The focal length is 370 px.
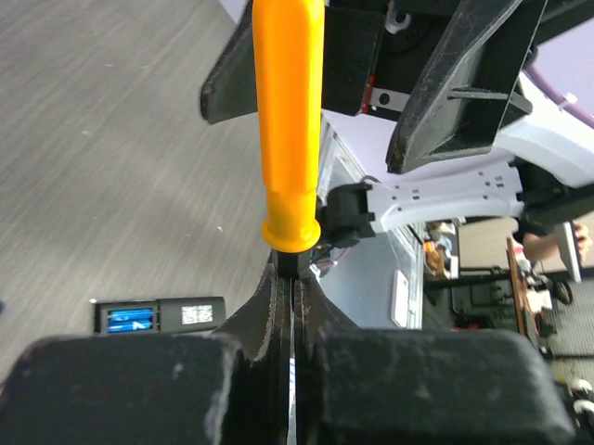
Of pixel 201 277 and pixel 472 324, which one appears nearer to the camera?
pixel 201 277

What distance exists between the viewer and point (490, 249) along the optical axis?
3.853 metres

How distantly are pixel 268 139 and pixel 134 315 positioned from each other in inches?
12.99

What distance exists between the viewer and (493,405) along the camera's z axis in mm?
30

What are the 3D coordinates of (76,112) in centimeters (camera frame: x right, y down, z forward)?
(-22.8, -11.5, 37.1)

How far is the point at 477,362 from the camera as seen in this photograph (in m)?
0.033

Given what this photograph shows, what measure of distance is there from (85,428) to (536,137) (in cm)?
39.8

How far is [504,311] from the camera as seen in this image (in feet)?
11.529

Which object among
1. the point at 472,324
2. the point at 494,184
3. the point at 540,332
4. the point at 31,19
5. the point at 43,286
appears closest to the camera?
the point at 43,286

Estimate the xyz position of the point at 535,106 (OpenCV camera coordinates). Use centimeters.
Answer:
(20.5, -10.2, 31.0)

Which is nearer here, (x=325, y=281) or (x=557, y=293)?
(x=325, y=281)

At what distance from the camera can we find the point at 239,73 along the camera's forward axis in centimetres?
14.8

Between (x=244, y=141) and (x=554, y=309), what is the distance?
3899 millimetres

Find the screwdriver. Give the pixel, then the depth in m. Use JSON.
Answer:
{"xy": [289, 120], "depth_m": 0.088}

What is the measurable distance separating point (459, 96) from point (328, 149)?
0.666 m

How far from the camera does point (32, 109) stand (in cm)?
33.9

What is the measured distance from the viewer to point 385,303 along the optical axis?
85.3 centimetres

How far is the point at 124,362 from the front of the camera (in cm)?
3.2
